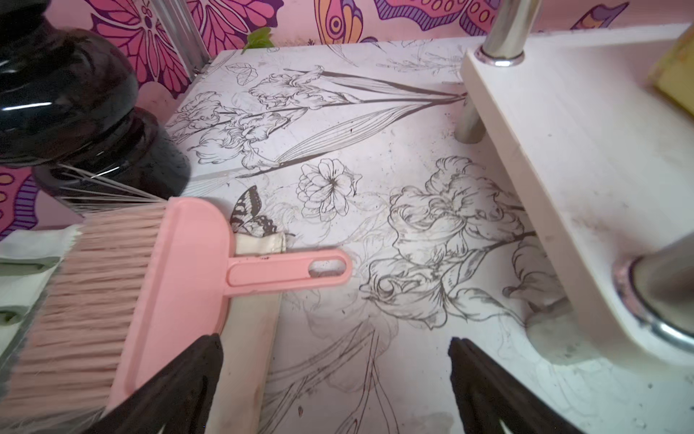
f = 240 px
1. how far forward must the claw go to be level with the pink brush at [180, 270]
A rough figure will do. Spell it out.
six centimetres
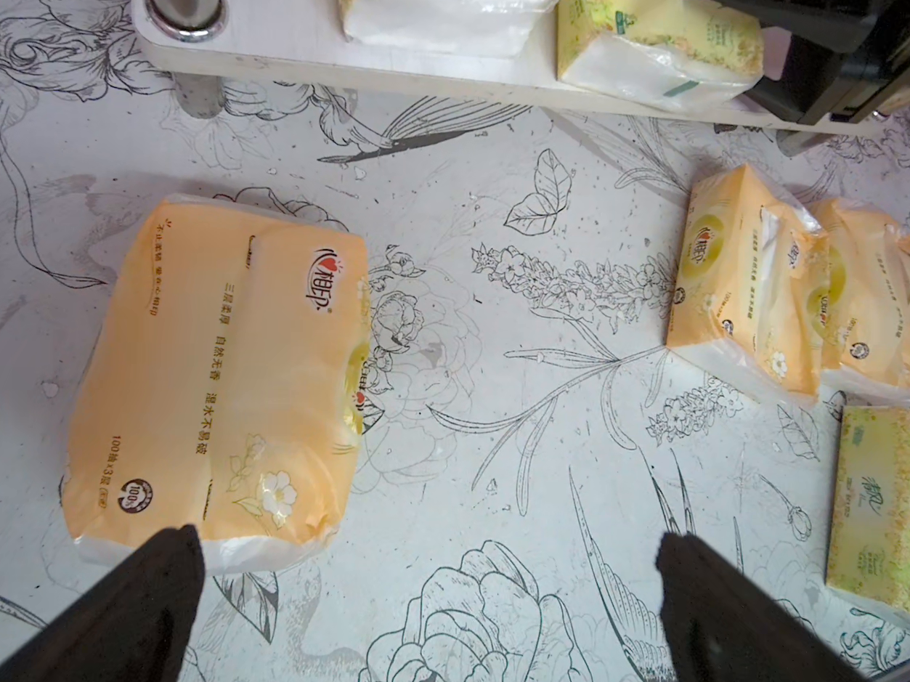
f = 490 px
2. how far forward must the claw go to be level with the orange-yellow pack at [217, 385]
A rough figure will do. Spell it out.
nine centimetres
